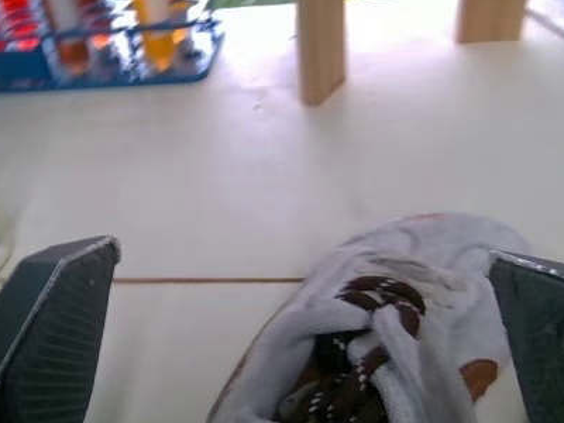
Is point <497, 271> more than 200 millimeters from where the picture was taken? Answer yes or no.
No
Can you tell how far point <205, 100> is from the camera?
About 470 millimeters
How much distance separates the camera from point <93, 346>?
About 86 millimeters
How far is point <93, 0> from me, looking through this camera?
About 481 millimeters
Could you estimate how far point <54, 50> is from the camera?
About 506 millimeters
distance from camera to point <16, 353>?
About 61 millimeters
Give me the range from the camera to point <553, 395>.
About 82 millimeters
